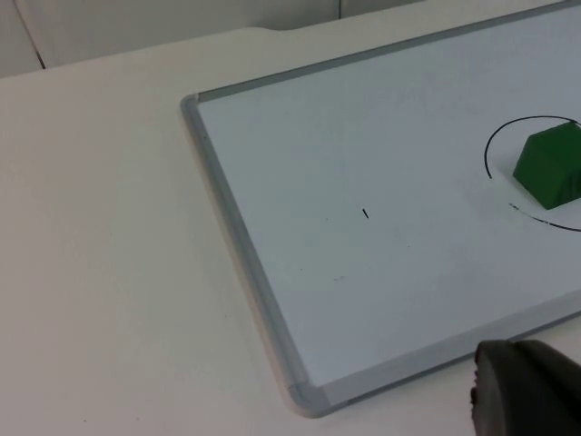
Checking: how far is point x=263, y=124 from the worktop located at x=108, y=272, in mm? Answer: around 227 mm
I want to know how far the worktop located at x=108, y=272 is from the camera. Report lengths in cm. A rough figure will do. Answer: around 48 cm
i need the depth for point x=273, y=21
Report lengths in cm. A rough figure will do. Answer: around 75 cm
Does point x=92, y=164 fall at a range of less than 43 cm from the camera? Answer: no
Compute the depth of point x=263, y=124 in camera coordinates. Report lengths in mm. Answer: around 595 mm
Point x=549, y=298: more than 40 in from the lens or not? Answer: no
